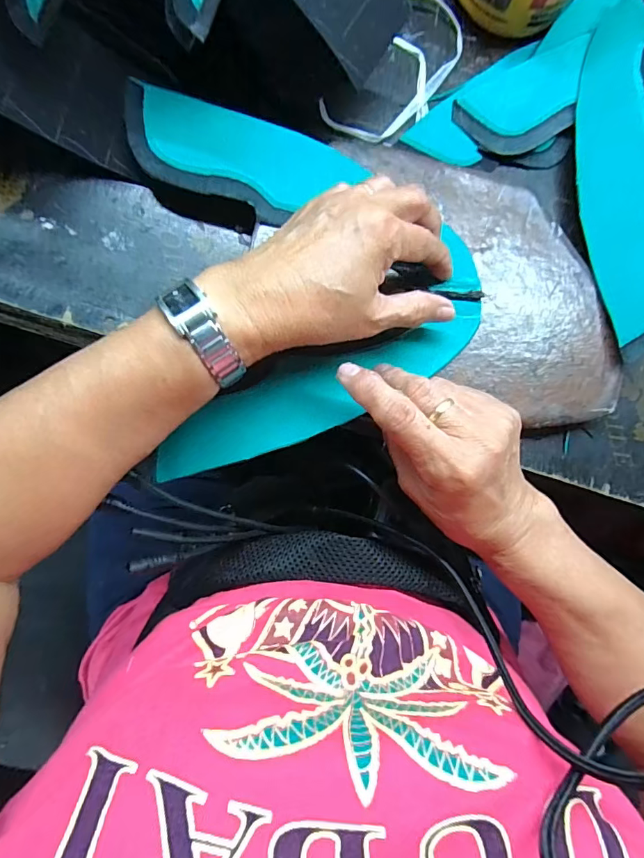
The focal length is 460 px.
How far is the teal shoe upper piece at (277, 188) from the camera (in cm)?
31.1
